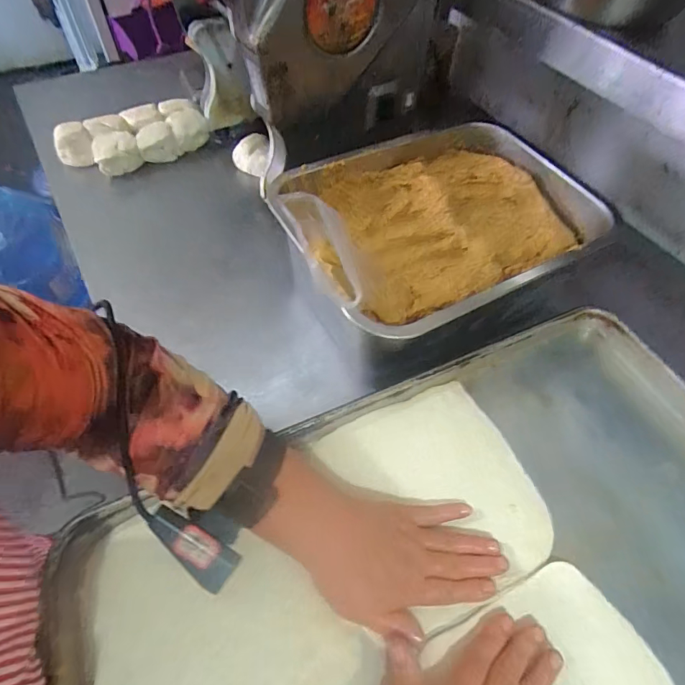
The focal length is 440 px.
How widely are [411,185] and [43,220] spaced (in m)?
1.226

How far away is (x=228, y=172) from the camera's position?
741 millimetres

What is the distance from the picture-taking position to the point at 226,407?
0.324 metres

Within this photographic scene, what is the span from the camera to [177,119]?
0.729 m

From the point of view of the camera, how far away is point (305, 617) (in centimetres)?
34.6

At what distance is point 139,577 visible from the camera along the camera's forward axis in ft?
1.159

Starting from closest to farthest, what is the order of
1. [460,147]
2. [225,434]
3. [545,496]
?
1. [225,434]
2. [545,496]
3. [460,147]

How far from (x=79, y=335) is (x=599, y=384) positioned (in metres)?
0.485

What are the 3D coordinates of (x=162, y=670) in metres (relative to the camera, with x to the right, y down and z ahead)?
(-0.129, 0.235, 0.325)

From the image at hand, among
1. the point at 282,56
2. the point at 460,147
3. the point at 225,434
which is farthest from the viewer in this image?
the point at 460,147

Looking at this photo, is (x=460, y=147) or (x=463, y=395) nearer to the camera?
(x=463, y=395)

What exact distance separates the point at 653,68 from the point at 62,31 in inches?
91.47

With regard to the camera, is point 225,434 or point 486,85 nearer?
point 225,434

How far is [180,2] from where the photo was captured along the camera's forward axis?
2.005ft

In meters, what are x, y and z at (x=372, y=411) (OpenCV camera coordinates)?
(0.031, 0.069, 0.443)

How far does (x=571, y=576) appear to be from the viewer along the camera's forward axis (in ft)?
1.215

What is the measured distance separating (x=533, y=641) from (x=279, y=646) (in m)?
0.193

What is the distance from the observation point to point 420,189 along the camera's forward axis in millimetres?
544

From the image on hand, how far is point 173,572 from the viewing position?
359 mm

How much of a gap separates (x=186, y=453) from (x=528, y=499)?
30.6cm

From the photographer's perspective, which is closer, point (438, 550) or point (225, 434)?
point (225, 434)

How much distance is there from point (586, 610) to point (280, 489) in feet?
0.879

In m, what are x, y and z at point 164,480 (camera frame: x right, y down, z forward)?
(-0.120, 0.093, 0.301)
